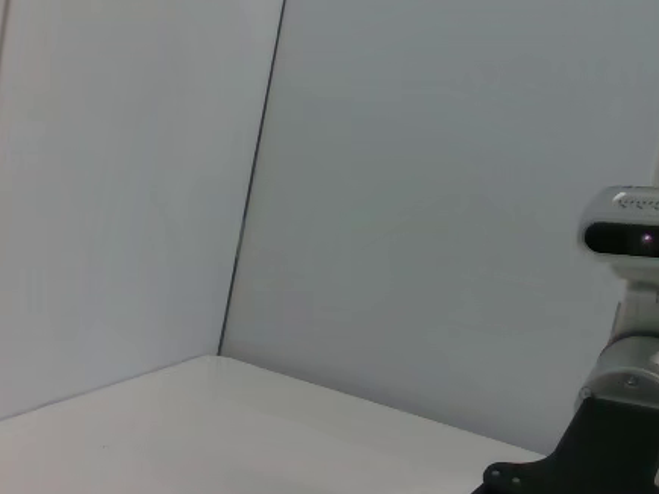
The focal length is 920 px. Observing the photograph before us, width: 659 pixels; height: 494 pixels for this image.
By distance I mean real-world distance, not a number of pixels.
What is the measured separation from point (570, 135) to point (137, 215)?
412 mm

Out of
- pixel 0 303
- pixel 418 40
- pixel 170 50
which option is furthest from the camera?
pixel 418 40

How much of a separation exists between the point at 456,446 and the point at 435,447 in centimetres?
2.7

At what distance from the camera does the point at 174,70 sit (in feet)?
2.567

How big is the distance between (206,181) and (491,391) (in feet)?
1.150

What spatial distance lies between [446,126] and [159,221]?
0.969 ft

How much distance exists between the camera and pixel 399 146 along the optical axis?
92.2 centimetres

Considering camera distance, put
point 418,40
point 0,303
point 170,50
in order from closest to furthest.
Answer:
point 0,303, point 170,50, point 418,40

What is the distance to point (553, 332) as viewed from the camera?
0.905 m

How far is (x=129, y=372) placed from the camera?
2.751 ft

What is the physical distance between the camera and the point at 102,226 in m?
0.740

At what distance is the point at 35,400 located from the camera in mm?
717

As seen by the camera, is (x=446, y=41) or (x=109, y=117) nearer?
(x=109, y=117)

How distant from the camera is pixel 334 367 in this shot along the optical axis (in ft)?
3.157

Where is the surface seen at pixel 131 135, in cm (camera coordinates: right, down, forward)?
(-15.9, -9.0, 74.5)

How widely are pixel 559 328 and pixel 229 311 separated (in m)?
0.345

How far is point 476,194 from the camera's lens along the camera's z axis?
907 millimetres

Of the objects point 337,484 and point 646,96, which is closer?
point 337,484

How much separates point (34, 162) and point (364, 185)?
1.236 ft

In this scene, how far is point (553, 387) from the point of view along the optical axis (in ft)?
2.987

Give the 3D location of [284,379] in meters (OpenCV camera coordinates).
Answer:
(-0.047, 0.136, 0.945)

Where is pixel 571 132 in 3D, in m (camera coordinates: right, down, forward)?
(0.231, -0.109, 0.880)

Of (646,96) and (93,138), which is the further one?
(646,96)
